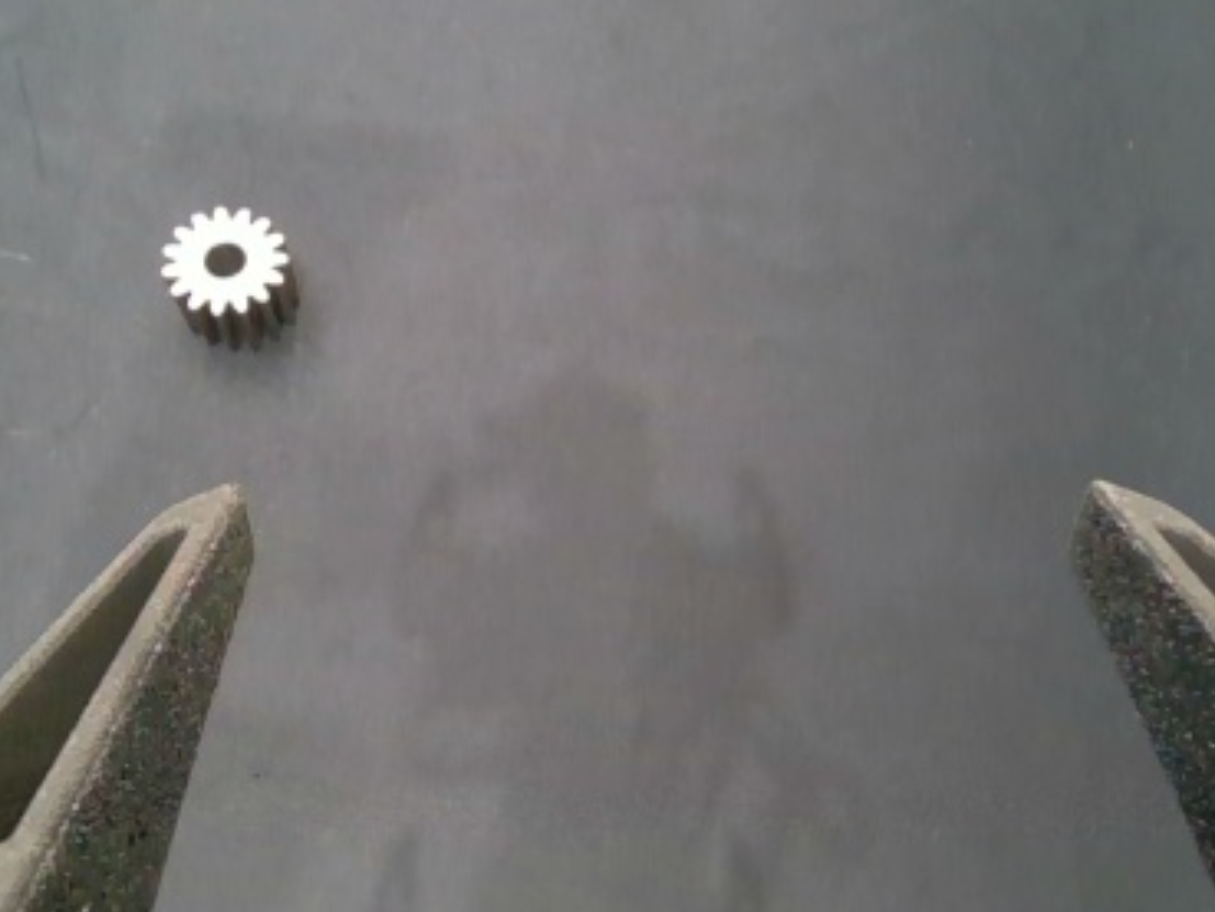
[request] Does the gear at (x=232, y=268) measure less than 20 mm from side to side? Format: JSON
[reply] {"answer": false}
